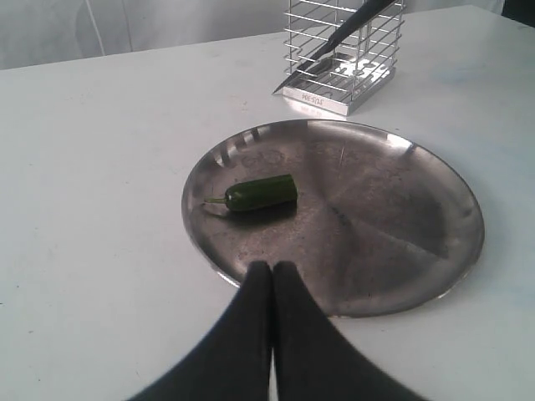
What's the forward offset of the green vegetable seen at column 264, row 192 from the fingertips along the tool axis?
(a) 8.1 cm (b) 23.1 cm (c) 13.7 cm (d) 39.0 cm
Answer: b
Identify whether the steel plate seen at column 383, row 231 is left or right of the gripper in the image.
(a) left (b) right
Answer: b
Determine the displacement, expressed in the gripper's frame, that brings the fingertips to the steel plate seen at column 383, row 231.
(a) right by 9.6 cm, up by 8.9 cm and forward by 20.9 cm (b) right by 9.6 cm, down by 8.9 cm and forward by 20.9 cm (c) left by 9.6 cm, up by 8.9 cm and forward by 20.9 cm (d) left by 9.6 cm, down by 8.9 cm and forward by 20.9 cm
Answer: b
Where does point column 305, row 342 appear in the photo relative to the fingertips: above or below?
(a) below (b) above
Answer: a
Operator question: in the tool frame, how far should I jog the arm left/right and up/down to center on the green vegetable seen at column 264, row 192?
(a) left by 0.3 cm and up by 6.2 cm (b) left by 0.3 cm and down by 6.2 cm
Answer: b
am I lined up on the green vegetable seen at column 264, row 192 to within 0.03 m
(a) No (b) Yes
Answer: a
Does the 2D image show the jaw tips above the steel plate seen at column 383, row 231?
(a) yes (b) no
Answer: b
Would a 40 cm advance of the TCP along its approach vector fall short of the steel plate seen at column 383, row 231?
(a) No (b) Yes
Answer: a
